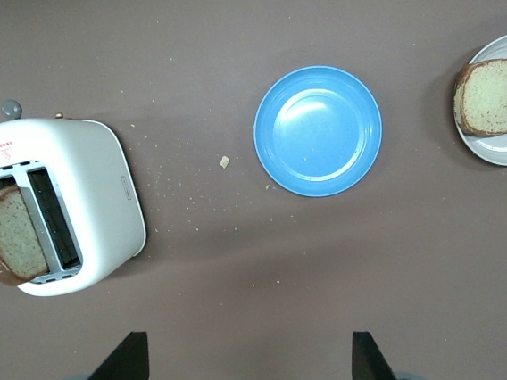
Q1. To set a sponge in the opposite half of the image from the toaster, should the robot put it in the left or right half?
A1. right

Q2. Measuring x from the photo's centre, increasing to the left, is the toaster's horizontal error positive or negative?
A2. positive

